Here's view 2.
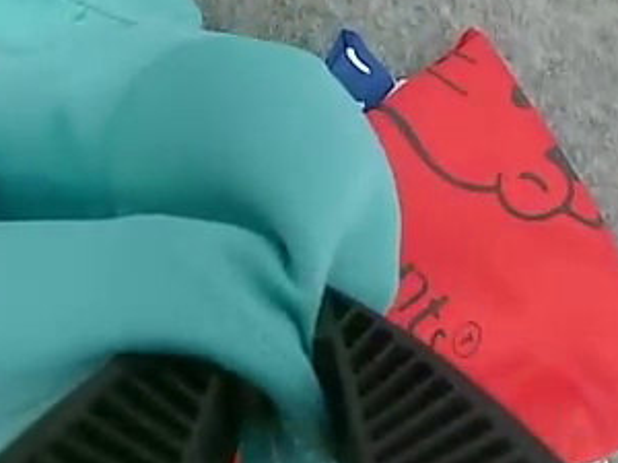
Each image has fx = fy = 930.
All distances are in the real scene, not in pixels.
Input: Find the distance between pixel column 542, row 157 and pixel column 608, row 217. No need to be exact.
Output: 129 mm.
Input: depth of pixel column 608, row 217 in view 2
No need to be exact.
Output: 418 mm.
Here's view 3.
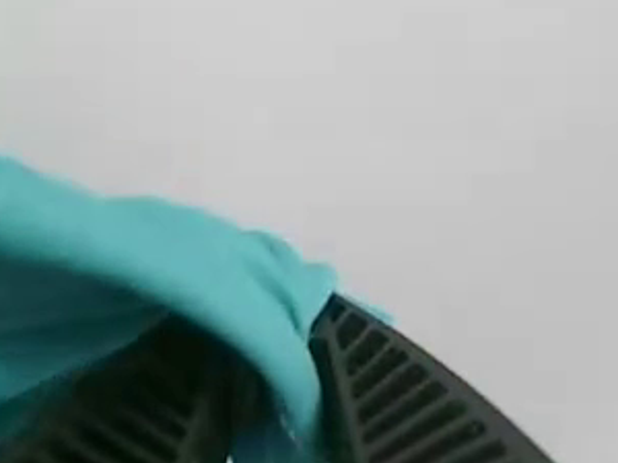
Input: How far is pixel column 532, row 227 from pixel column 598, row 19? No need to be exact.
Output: 130 mm.
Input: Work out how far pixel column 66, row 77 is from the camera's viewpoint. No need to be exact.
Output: 516 mm.
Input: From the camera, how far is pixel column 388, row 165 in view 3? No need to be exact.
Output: 534 mm.
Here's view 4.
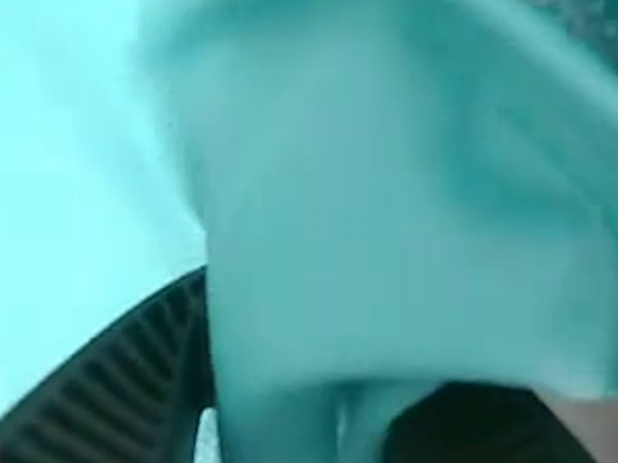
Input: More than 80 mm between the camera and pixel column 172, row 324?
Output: Yes.
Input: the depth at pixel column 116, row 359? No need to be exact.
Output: 110 mm.
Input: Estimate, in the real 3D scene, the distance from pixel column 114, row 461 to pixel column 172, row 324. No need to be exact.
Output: 25 mm.
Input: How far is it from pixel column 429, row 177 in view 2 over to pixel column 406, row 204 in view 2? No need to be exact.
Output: 13 mm.
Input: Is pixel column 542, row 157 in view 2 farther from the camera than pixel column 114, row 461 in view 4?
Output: Yes.
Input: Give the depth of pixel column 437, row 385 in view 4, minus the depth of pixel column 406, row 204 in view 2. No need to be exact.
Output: -165 mm.
